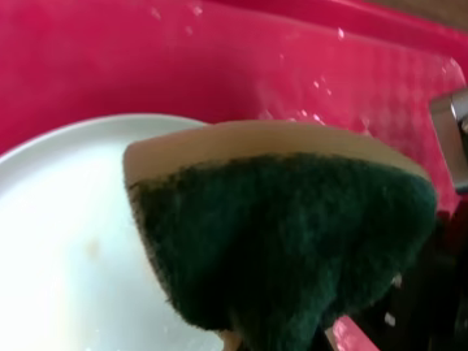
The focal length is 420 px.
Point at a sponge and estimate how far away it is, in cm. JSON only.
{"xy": [284, 230], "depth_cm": 7.3}
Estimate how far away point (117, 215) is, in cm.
18.6
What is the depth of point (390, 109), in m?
0.29
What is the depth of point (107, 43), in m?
0.17
